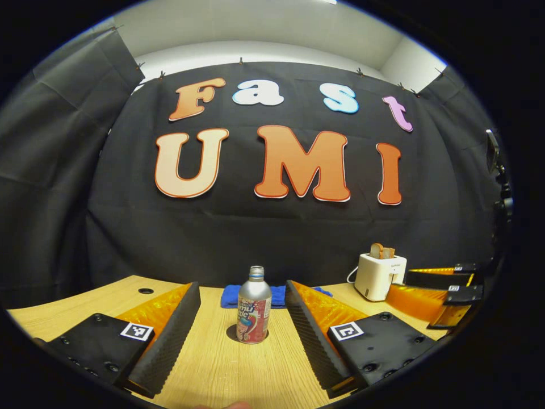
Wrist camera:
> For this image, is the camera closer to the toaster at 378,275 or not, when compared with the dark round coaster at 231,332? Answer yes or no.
no
